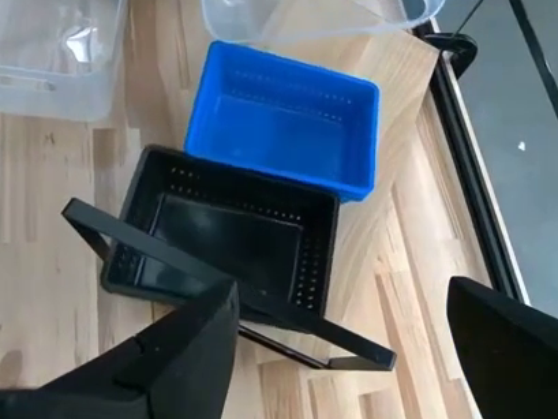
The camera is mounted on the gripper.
- How do the point at x=78, y=246 and the shelf at x=392, y=68 compare, which is closer to the camera?
- the point at x=78, y=246
- Out of the point at x=509, y=2 and the point at x=318, y=288, which is closer in?
- the point at x=318, y=288
- How much distance separates the camera from the point at x=284, y=53?
- about 491 mm
